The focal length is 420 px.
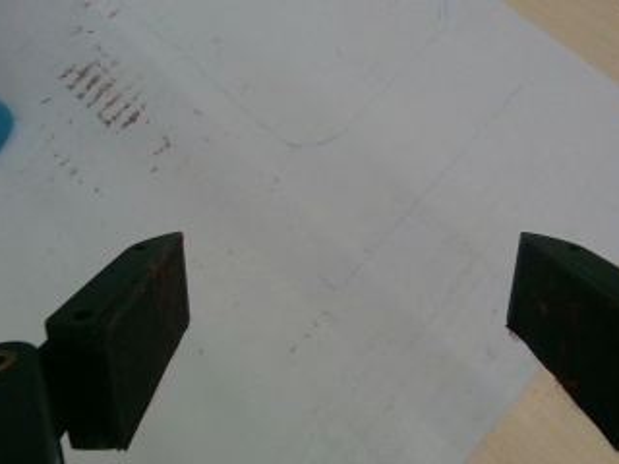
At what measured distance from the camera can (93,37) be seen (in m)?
0.331

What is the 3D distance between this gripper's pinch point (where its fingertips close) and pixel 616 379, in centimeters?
6.3

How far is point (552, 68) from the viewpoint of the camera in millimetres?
322

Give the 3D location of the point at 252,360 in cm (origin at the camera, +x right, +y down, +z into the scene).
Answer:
(-3.7, 8.3, 27.2)

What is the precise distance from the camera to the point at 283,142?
308 millimetres

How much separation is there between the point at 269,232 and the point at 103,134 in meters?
0.146

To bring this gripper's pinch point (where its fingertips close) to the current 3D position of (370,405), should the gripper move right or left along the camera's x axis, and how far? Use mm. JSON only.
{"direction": "right", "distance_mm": 30}

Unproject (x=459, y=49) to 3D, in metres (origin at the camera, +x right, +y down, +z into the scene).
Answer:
(0.117, -0.142, 0.326)

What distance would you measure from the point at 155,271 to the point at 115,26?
0.330 metres

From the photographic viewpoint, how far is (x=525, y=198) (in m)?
0.297

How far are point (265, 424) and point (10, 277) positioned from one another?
0.656 feet

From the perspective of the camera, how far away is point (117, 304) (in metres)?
0.069

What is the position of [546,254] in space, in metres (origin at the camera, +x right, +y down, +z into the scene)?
(0.049, 0.005, 0.087)

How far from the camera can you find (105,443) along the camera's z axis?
0.226 ft

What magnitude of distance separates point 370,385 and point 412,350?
3.5 cm

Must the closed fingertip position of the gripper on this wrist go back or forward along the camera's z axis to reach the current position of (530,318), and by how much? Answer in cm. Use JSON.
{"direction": "back", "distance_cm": 1.9}

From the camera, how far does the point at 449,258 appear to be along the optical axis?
0.942 feet

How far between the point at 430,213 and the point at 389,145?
0.058 meters

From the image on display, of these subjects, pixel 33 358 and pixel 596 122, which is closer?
pixel 33 358

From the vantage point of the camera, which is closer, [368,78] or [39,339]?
[39,339]

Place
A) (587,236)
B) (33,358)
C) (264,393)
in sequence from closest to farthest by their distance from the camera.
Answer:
(33,358), (264,393), (587,236)

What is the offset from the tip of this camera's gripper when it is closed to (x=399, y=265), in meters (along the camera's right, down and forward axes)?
(0.052, 0.016, 0.173)

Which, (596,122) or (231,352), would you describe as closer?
(231,352)

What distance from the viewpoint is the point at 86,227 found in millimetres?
294

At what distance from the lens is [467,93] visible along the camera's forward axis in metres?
0.317

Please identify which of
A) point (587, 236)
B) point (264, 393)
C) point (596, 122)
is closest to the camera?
point (264, 393)

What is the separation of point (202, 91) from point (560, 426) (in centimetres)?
33.5
